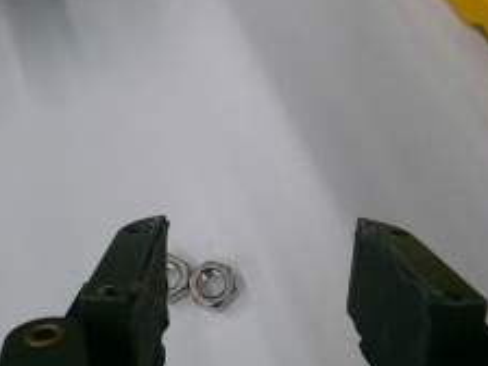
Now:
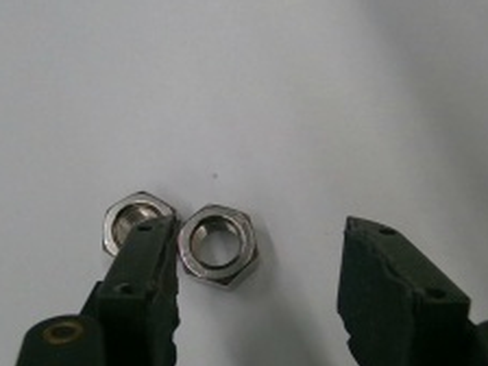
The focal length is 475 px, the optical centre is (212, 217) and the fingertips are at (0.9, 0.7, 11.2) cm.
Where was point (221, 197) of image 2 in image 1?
[215, 256]
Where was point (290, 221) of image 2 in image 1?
[257, 270]
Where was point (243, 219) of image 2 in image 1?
[227, 269]
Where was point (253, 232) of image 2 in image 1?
[233, 276]
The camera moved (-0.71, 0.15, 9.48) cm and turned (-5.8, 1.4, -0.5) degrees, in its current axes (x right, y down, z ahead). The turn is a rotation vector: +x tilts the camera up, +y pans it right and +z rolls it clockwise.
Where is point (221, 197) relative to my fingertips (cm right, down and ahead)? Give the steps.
Match in image 1: (215, 256)
Lens distortion: small
Without the rotation = (215, 256) rotated by (5.8, -1.4, 0.5) degrees = (203, 208)
Disparity in x = 203 - 221 = -18 px
Pixels from centre = 203 - 212 = -9 px
Depth = (focal length × move right - pixels from centre × move ahead) / disparity = (475 × (-0.71) - (-9) × 9.48) / (-18) = (-337.25 - (-85.32)) / (-18) = -251.93 / (-18) = 14.0 cm
Right of the camera = (x - centre x) × depth / focal length = (221 - 212) × 14.0 / 475 = 0.3 cm
Down from the camera = (y - centre y) × depth / focal length = (197 - 217) × 14.0 / 475 = -0.6 cm
From the fingertips = (right, down, depth) - fingertips = (0.3, -0.6, 14.0) - (0.9, 0.7, 11.2) = (-0.6, -1.3, 2.8) cm
If I closed now, would that point be between the fingertips? no
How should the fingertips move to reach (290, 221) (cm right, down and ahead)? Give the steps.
Match in image 1: (257, 270)
Lens distortion: small
Without the rotation = (257, 270) rotated by (5.8, -1.4, 0.5) degrees = (245, 222)
Disparity in x = 245 - 290 = -45 px
Pixels from centre = 245 - 212 = 33 px
Depth = (focal length × move right - pixels from centre × move ahead) / disparity = (475 × (-0.71) - 33 × 9.48) / (-45) = (-337.25 - 312.84) / (-45) = -650.09 / (-45) = 14.4 cm
Right of the camera = (x - centre x) × depth / focal length = (290 - 212) × 14.4 / 475 = 2.4 cm
Down from the camera = (y - centre y) × depth / focal length = (221 - 217) × 14.4 / 475 = 0.1 cm
From the fingertips = (right, down, depth) - fingertips = (2.4, 0.1, 14.4) - (0.9, 0.7, 11.2) = (1.5, -0.6, 3.2) cm
If I closed now, would that point be between the fingertips? no
